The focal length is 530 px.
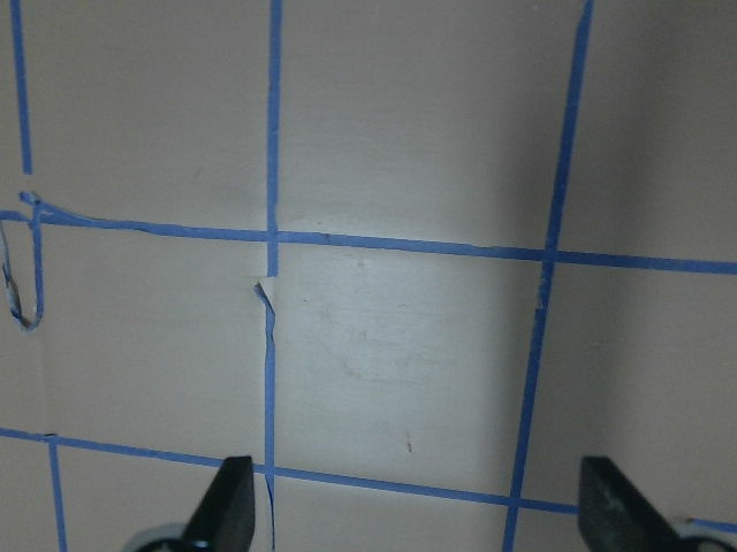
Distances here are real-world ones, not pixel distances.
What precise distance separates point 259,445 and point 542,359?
0.282 metres

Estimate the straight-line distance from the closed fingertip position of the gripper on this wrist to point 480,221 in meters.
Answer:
0.321

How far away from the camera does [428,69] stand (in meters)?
0.428

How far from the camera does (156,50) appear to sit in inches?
17.38

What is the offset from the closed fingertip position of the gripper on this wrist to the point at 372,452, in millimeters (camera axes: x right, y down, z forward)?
(-13, 113, 353)

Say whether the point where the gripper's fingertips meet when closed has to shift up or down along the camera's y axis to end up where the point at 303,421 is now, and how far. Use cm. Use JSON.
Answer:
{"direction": "down", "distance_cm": 8.2}

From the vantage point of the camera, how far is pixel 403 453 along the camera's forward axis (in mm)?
511

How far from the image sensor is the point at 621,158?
1.418 ft

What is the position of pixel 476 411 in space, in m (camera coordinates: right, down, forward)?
(0.095, 0.127, 0.494)

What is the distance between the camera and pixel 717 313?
456mm

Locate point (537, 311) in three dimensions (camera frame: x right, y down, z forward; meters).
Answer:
(0.144, 0.032, 0.467)

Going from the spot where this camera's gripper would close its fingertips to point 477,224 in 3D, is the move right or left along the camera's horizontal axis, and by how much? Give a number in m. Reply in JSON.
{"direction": "right", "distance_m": 0.077}

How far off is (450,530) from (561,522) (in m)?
0.107

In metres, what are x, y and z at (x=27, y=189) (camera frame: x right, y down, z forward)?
(-0.313, -0.078, 0.479)

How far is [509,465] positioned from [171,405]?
33.1cm

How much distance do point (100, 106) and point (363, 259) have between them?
26.1 centimetres

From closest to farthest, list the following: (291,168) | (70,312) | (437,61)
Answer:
(437,61) < (291,168) < (70,312)

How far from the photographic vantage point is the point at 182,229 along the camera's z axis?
47.6cm

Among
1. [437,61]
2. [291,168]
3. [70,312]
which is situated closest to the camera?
[437,61]

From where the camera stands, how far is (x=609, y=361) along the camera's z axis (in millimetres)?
473

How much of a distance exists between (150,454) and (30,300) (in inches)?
7.43

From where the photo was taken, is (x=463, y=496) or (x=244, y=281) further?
(x=463, y=496)

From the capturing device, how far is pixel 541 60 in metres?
0.420

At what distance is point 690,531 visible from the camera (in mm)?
500

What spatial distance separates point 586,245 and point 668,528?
36.7cm

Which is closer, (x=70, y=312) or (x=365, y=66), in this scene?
(x=365, y=66)

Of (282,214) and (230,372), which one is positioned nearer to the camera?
(282,214)
